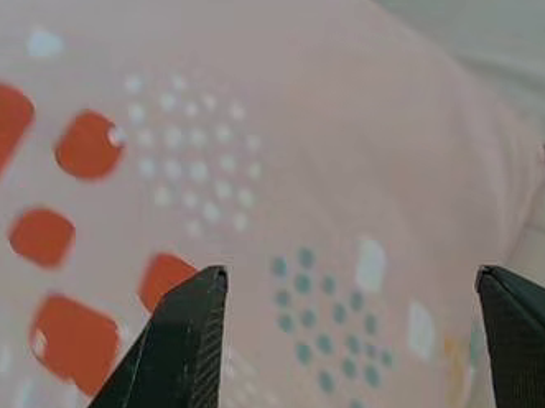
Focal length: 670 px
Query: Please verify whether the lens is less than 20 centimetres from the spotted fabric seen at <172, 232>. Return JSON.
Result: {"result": false}
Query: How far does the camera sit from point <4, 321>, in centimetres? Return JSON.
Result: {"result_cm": 19.0}
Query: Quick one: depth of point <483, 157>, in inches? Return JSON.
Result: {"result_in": 14.6}
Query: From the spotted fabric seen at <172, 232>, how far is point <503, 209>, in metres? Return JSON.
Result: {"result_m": 0.209}
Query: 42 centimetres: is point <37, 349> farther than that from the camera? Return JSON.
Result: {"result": false}
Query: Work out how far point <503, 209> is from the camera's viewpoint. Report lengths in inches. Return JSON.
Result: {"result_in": 14.6}
